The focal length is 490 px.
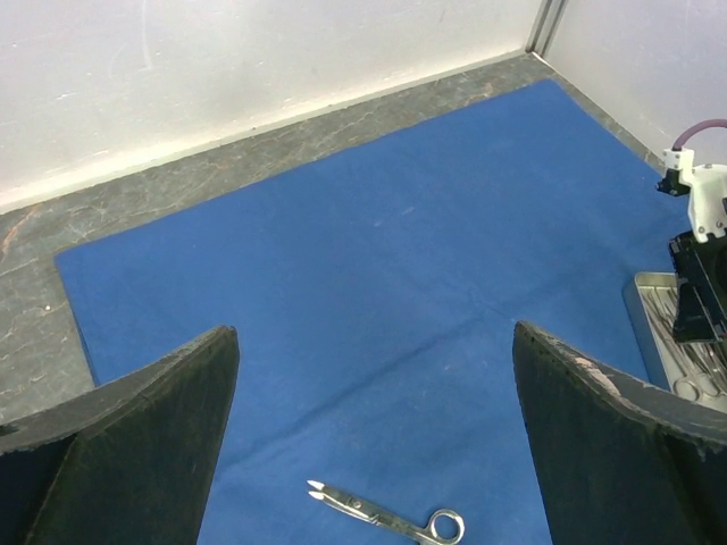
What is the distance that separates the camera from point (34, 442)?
0.067 metres

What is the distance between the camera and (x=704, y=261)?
410 millimetres

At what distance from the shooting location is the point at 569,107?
0.735 metres

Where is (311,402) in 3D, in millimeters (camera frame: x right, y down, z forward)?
(-49, 123, 465)

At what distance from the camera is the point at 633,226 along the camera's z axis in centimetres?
61.0

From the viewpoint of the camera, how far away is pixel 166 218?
1.891 feet

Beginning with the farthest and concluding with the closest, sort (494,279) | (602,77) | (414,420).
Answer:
(602,77) → (494,279) → (414,420)

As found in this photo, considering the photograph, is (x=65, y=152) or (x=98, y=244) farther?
(x=65, y=152)

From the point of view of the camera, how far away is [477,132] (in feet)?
2.263

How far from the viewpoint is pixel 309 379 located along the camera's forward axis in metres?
0.478

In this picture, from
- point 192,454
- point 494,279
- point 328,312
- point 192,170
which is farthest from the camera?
point 192,170

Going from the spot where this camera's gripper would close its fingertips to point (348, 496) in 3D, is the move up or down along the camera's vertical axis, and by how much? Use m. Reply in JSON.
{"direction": "down", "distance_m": 0.174}

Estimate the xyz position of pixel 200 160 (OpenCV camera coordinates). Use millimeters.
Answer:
(-209, -144, 638)

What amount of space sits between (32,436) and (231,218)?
530mm

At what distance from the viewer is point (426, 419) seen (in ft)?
1.516

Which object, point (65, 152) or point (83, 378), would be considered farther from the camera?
point (65, 152)

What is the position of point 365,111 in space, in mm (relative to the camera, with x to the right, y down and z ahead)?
(3, -232, 709)

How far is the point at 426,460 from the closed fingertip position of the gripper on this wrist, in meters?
0.333

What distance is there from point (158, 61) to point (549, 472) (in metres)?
0.602

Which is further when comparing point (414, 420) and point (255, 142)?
point (255, 142)

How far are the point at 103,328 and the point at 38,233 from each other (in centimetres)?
16.3

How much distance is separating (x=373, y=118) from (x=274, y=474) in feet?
1.605

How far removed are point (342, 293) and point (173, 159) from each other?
0.297 meters

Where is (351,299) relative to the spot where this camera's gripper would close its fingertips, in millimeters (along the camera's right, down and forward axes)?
(-16, 10, 380)

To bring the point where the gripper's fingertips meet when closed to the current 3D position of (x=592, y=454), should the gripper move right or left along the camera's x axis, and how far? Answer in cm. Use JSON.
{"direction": "right", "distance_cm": 4.0}

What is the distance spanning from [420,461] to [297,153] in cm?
41.5

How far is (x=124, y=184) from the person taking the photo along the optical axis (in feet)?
2.001
